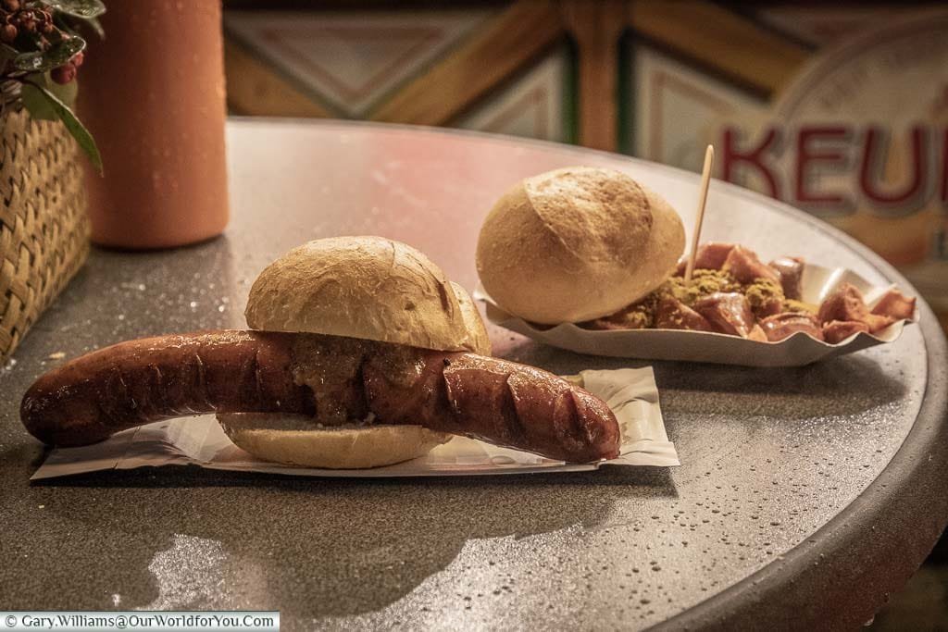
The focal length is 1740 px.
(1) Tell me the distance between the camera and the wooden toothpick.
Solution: 70.2 centimetres
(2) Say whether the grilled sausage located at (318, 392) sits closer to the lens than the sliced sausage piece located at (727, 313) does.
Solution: yes
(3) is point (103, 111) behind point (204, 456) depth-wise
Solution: yes
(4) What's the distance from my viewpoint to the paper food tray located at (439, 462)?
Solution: 59.0 centimetres
